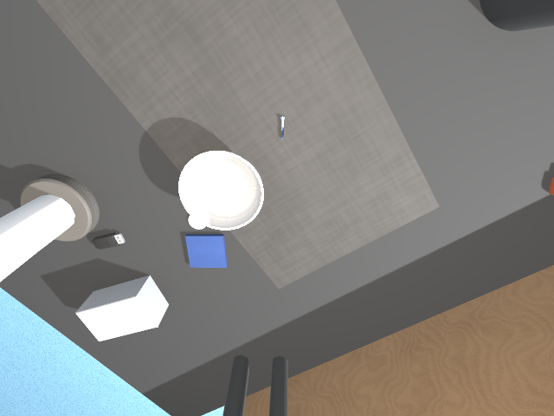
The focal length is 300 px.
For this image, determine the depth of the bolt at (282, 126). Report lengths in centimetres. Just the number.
34.6
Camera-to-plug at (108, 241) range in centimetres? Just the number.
41.6
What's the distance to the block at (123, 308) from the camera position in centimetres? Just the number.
41.8
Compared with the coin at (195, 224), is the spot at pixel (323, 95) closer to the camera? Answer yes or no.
yes
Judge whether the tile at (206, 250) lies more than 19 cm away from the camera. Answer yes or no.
yes
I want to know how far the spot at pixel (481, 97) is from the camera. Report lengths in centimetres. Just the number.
32.9
